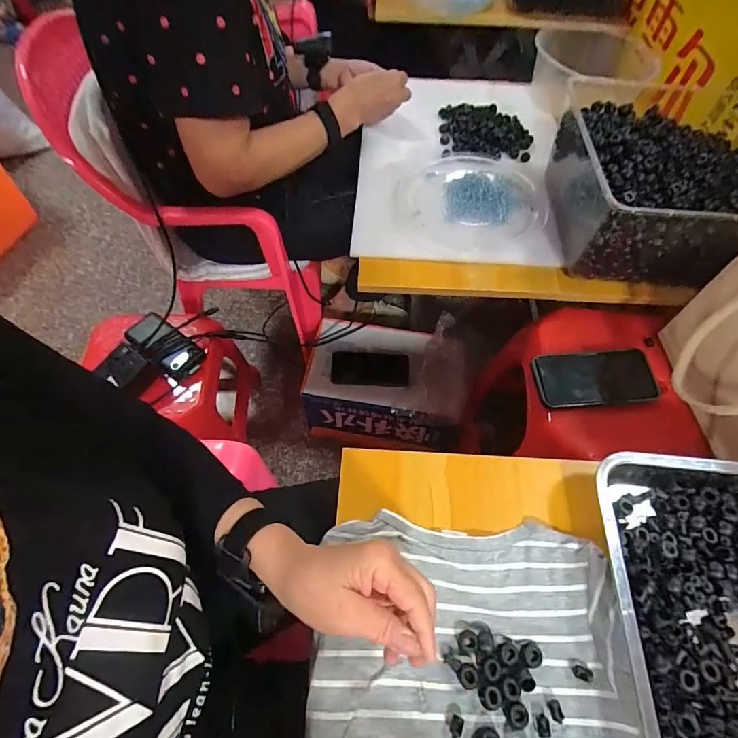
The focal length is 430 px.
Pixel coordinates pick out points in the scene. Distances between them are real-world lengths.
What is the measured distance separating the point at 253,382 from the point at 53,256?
0.852 m

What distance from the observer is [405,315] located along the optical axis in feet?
3.885

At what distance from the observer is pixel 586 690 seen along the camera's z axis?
0.349 metres

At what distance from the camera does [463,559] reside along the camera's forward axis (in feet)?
1.302

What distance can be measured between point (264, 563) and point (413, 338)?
0.684m

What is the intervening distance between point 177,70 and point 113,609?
579mm

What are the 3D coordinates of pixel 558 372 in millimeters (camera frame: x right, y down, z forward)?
(262, 4, 586)

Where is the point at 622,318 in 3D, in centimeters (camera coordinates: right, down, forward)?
(39.4, -7.9, 66.2)

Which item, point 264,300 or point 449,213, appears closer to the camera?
point 449,213

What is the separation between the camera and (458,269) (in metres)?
0.664

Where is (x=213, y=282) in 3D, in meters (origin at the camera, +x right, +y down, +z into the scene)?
(-0.321, -0.178, 0.875)

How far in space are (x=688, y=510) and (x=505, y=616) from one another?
208mm

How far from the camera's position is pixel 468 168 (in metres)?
0.747

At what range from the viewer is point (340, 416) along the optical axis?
3.035 ft

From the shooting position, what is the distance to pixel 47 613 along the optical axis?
209mm

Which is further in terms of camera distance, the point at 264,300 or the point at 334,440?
the point at 264,300

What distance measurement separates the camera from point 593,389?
57.7cm

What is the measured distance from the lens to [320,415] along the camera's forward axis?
0.939m

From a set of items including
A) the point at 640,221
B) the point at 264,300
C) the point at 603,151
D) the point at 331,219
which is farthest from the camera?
the point at 264,300

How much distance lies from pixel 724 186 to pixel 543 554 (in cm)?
58.1

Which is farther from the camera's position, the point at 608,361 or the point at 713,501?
the point at 608,361

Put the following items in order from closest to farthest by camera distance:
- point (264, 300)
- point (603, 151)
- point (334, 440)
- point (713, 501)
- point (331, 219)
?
point (713, 501)
point (603, 151)
point (331, 219)
point (334, 440)
point (264, 300)

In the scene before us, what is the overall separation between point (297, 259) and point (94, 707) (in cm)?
71.8
